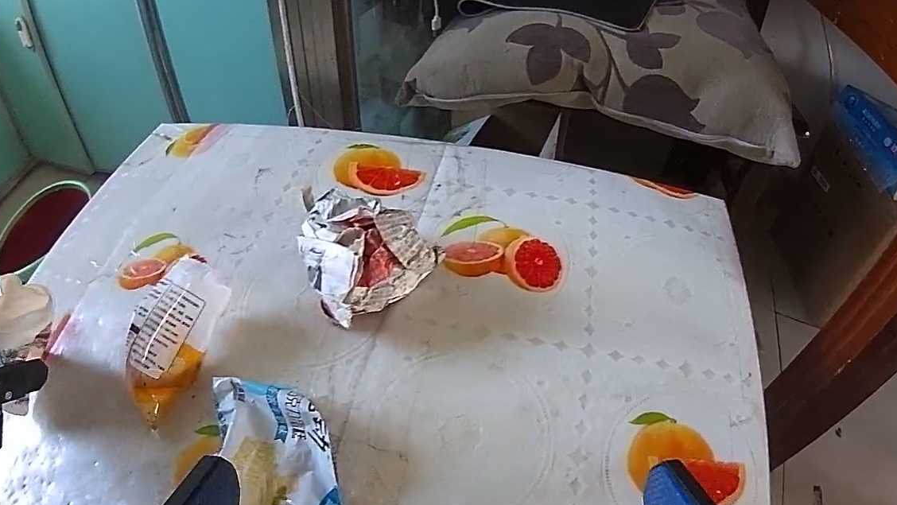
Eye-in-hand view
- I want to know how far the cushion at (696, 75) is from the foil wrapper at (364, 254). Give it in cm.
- around 48.1 cm
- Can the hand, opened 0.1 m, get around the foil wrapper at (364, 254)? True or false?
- true
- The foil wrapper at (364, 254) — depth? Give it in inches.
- around 9.6 in
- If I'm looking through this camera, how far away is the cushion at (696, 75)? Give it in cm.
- around 46.4 cm
